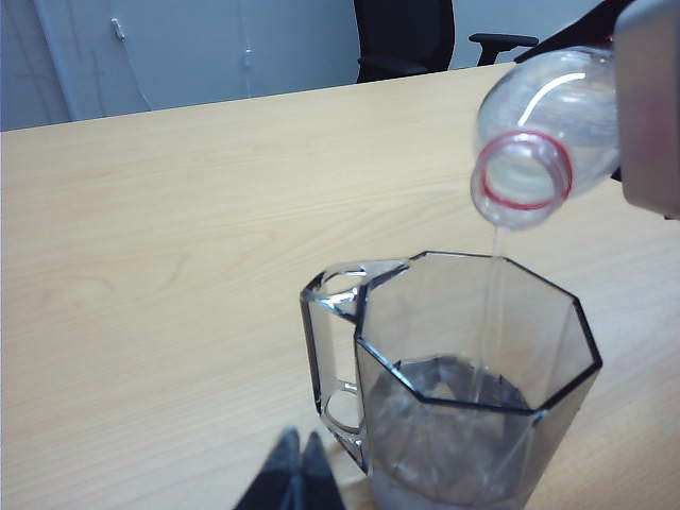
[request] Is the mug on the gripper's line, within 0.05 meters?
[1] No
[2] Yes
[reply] 1
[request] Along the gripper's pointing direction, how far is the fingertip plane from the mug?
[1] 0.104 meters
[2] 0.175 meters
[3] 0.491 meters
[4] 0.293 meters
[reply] 1
